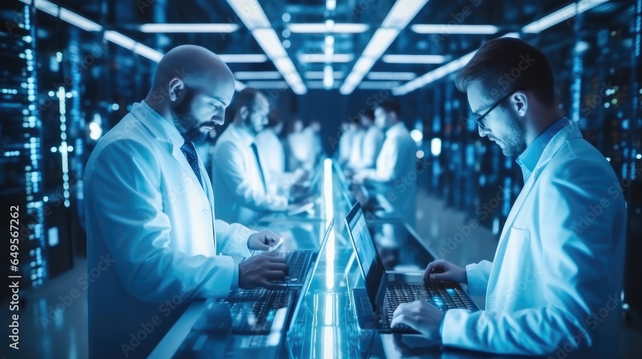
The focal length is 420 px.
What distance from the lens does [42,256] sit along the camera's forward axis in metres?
4.14

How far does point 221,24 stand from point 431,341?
147 inches

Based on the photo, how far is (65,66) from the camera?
455cm

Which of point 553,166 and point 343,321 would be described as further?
point 343,321

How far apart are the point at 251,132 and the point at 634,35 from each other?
331 centimetres

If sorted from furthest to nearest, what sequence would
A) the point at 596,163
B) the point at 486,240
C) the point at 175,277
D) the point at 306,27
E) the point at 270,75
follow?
the point at 270,75 > the point at 486,240 > the point at 306,27 > the point at 175,277 > the point at 596,163

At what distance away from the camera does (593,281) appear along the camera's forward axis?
3.57ft

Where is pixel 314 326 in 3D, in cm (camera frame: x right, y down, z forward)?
(-2, 53, 150)

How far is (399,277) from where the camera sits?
197 centimetres

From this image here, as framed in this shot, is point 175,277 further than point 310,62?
No

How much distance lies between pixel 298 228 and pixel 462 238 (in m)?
4.18

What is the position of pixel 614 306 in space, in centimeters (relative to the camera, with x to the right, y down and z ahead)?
(83, 36, 118)

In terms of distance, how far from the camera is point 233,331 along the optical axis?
133 cm

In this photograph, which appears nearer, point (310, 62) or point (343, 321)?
point (343, 321)

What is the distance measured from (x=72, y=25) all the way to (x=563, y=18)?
5.20 m

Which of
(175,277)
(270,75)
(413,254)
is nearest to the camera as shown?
(175,277)

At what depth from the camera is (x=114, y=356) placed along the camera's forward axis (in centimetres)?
162

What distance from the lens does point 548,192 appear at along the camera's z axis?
1.20 meters

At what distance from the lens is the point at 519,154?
150 centimetres

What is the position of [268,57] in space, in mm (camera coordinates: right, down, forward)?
(-808, -1865, 6344)

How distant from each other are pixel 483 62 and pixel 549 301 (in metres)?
0.78

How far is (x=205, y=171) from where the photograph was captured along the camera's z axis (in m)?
2.12

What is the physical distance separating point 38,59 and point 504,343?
177 inches
